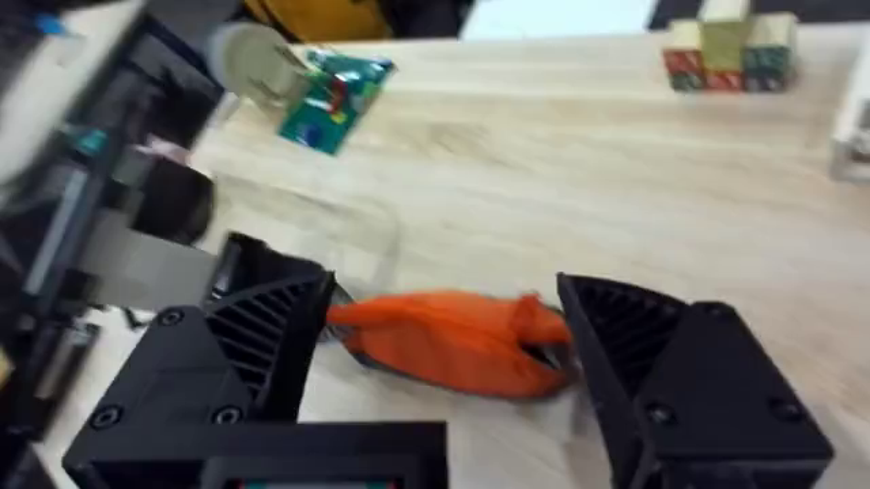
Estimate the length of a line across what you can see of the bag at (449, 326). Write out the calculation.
Actual size: about 8.1 cm
Edges: (446, 386), (451, 291)
Size in the image = sqrt((451 - 446)^2 + (386 - 291)^2) = 95 px
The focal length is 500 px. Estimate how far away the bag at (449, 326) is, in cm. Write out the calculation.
Distance = focal length * actual size / size in the image = 500 * 8.1 / 95 = 42.6 cm
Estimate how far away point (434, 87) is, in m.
0.660
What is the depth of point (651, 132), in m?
0.468
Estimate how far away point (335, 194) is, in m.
0.668
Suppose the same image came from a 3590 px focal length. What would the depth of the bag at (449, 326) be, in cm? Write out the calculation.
Distance = focal length * actual size / size in the image = 3590 * 8.1 / 95 = 306.1 cm
